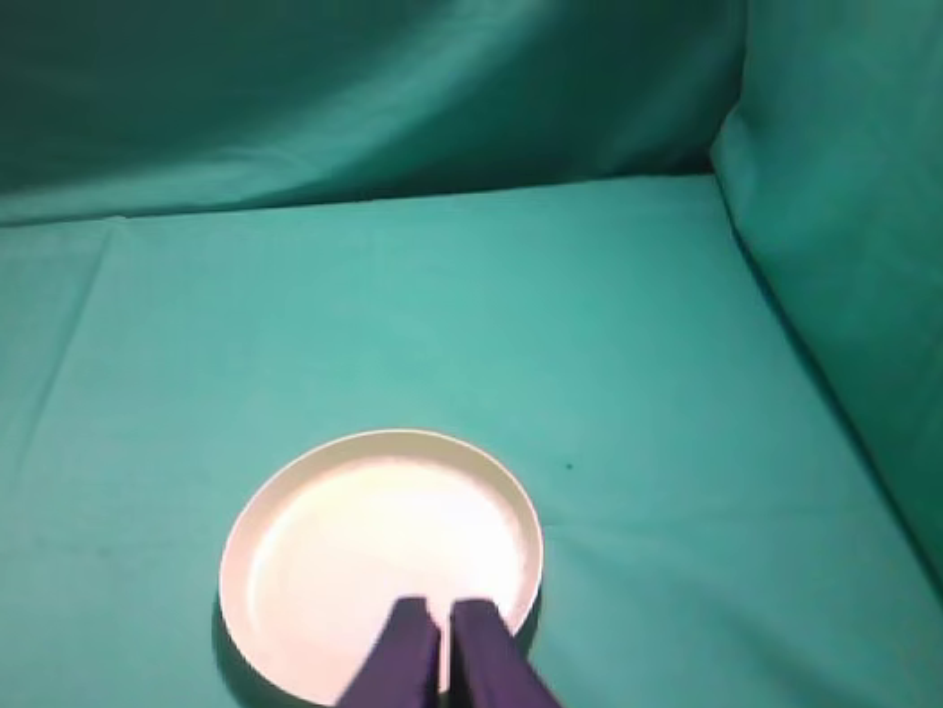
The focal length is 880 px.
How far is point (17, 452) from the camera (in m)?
0.616
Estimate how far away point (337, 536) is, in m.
0.543
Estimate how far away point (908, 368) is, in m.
0.492
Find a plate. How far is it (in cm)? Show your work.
Position in the image: (382, 515)
Edges: (219, 586), (542, 541)
Size in the image = sqrt((542 - 219)^2 + (586 - 541)^2) = 326 px
Real size: about 18.6 cm
Depth = focal length * real size / size in the image = 880 * 18.6 / 326 = 50.2 cm
